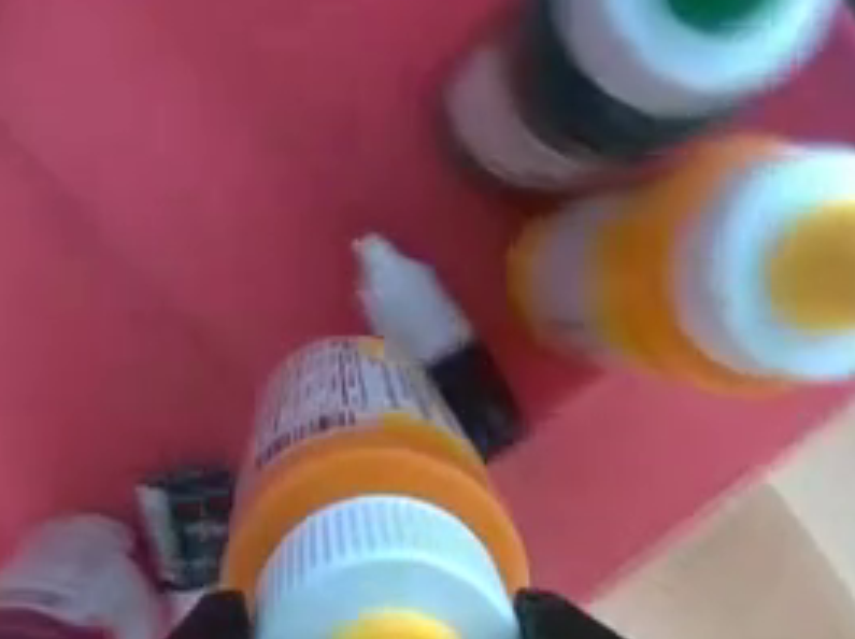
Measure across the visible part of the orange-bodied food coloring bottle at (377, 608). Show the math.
True size ≈ 2.6 cm
Endpoints: (245, 600), (515, 617)
Size in pixels = √((515 − 245)² + (617 − 600)²) = 271 px
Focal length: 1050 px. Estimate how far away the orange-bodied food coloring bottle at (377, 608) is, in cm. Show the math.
Distance from the camera = focal length × true size ÷ size in pixels = 1050 × 2.6 ÷ 271 = 10.1 cm
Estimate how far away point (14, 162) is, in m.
0.215
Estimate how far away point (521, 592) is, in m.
0.111
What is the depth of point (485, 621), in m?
0.099
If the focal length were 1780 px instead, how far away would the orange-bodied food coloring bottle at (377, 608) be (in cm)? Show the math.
Distance from the camera = focal length × true size ÷ size in pixels = 1780 × 2.6 ÷ 271 = 17.1 cm
